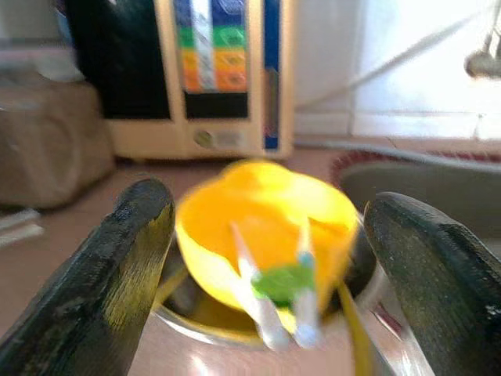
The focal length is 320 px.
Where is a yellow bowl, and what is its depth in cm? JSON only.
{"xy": [258, 195], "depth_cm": 24.7}
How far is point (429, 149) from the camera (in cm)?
45.4
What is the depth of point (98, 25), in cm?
31.6
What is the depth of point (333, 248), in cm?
15.9
